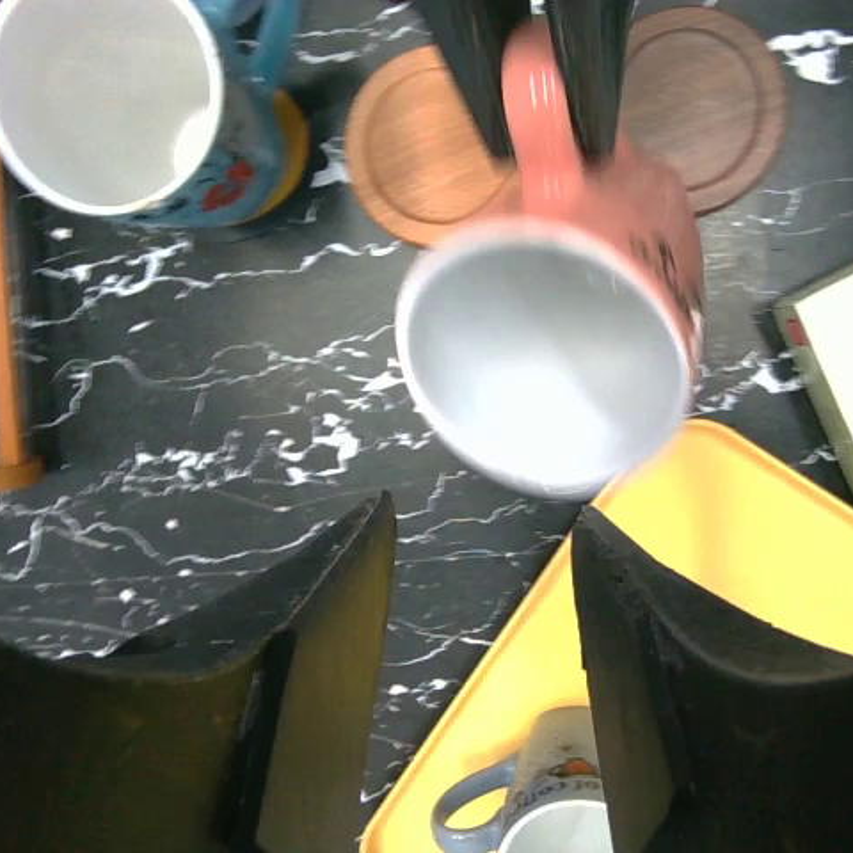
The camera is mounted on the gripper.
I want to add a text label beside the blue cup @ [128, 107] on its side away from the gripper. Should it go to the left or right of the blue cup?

Left.

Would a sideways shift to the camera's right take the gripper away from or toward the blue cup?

Away from.

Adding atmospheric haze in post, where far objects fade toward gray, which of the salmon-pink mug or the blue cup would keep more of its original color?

The salmon-pink mug.

